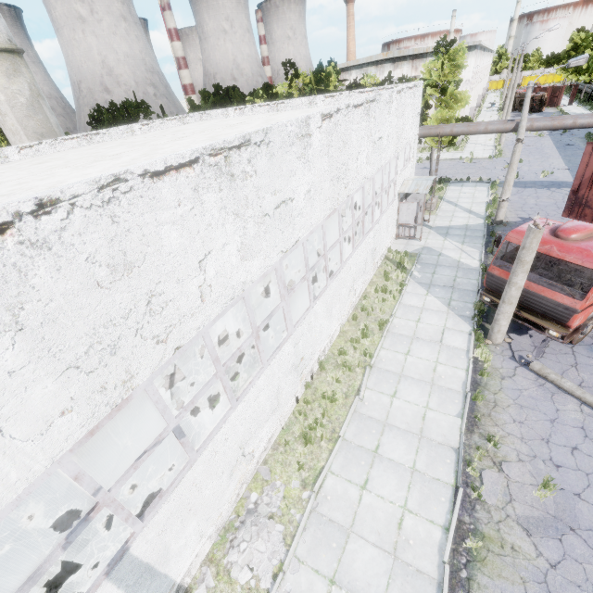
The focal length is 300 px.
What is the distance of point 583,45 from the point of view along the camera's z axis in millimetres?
65062

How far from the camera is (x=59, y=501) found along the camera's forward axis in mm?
8219

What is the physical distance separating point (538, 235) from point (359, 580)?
9484 millimetres

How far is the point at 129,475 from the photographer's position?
469 centimetres

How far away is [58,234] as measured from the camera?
128 inches

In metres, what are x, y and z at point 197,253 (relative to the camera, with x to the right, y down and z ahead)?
(-1.67, -0.73, 5.02)

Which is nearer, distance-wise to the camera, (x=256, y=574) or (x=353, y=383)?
(x=256, y=574)

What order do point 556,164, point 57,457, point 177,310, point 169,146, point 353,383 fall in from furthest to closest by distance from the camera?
point 556,164, point 169,146, point 353,383, point 177,310, point 57,457

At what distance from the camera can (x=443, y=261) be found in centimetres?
1593

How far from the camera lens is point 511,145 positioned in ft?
112

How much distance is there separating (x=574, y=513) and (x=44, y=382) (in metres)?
10.4

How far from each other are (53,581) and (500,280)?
1502 cm

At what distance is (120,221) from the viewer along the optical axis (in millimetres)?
3812

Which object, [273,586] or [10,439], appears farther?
[273,586]

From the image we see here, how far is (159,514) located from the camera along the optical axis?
538cm

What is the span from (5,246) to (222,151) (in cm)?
336

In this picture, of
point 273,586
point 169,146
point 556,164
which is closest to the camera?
point 273,586

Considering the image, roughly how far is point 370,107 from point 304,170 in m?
5.45

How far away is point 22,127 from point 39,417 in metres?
21.4

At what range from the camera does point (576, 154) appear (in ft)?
93.5

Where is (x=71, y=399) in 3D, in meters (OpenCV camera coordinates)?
(-2.80, 1.29, 3.69)

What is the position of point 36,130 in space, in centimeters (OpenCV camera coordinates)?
(-1507, -964, 1719)

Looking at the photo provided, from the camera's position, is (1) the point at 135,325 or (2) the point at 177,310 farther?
(2) the point at 177,310
